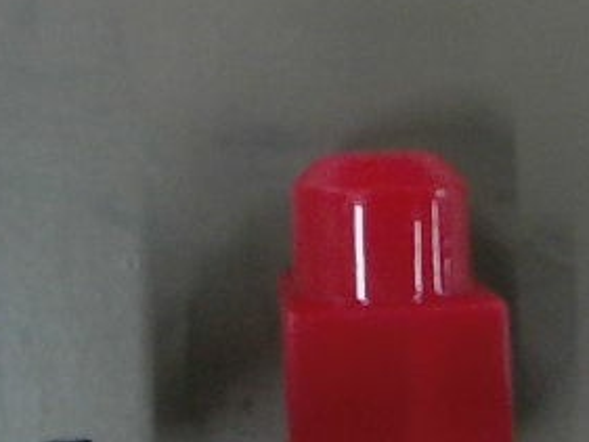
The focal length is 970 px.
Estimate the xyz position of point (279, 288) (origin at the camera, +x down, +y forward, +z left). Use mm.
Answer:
(11, 166, 2)

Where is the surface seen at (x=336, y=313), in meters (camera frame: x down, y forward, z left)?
(0.013, 0.138, -0.006)

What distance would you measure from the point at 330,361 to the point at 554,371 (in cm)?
5.2

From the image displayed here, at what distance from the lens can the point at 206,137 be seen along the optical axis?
0.531 ft

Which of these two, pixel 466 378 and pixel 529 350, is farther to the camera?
pixel 529 350

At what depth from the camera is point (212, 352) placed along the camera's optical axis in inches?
6.62

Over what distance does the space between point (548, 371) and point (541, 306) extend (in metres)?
0.01

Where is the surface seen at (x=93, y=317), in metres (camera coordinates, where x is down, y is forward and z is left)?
(0.016, 0.166, 0.033)

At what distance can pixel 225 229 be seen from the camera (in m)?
0.17

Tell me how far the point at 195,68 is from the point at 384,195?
0.04 metres

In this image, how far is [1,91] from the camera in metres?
0.16

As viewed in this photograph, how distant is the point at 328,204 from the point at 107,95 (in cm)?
4.4

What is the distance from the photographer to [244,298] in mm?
167

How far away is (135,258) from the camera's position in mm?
165

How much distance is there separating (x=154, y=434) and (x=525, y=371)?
6.4cm

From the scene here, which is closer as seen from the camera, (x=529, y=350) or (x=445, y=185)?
(x=445, y=185)

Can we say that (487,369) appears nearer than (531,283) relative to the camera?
Yes

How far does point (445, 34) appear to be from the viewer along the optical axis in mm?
161

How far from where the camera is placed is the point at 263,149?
163mm

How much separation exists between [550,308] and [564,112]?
0.111ft

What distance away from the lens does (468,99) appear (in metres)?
0.16
